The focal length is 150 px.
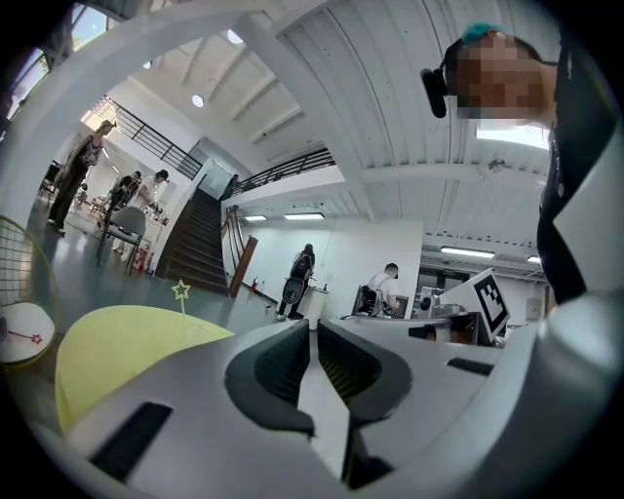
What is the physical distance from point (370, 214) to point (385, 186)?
65.2cm

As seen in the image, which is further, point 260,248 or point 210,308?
point 260,248

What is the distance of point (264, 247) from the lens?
14.880 ft

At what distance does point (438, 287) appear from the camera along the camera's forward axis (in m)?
3.73

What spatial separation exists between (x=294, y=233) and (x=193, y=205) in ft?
8.43

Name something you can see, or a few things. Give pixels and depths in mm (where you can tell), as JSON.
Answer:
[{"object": "staircase", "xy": [196, 245], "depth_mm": 2796}, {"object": "pale green star stick", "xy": [180, 289]}]

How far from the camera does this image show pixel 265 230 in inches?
191.36

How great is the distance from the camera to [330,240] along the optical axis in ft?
11.02

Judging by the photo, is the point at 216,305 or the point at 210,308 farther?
the point at 216,305

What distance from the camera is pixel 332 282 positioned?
290.5cm

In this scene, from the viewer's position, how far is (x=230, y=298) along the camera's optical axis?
8.253ft

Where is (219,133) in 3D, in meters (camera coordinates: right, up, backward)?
(-4.004, 5.065, -4.773)

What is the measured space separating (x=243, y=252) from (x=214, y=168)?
6.31m

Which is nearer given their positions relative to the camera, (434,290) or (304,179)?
(304,179)

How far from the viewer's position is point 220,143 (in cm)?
497.7

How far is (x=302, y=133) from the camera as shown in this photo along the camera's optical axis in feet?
16.09

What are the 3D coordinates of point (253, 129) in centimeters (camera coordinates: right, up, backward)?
(-262.8, 535.7, -520.9)

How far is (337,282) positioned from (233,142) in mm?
7281
